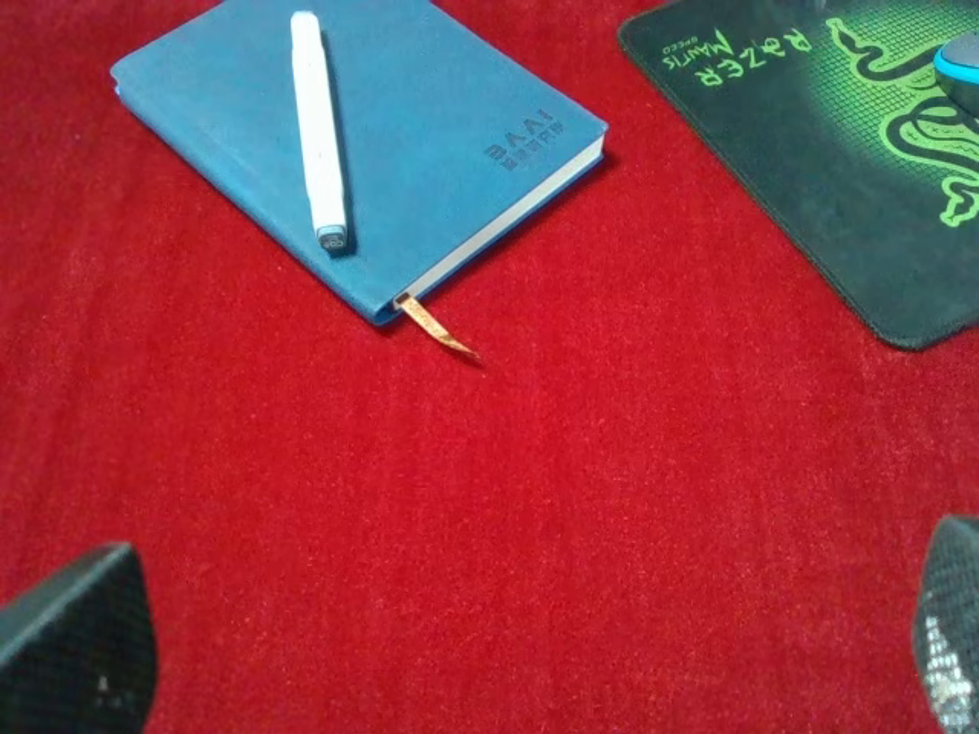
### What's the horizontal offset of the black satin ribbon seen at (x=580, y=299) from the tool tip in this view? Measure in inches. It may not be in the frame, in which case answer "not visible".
not visible

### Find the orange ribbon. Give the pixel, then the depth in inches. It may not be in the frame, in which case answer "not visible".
(x=441, y=324), 16.1 in

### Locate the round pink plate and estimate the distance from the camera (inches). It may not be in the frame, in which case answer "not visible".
not visible

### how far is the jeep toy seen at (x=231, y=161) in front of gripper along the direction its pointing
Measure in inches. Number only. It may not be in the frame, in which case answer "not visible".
not visible

